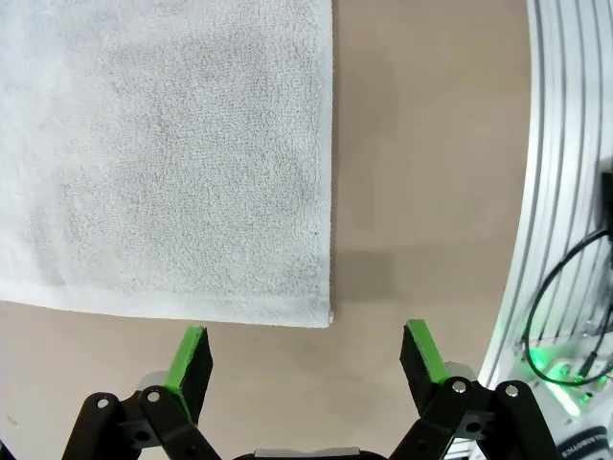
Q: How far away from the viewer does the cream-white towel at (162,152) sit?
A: 16.1 cm
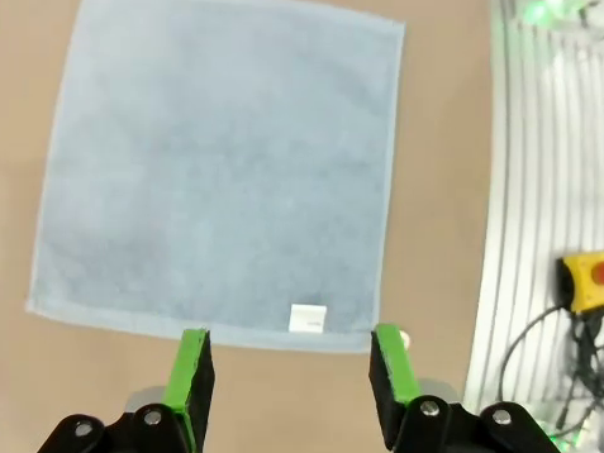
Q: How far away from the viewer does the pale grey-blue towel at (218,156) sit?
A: 41.7 cm
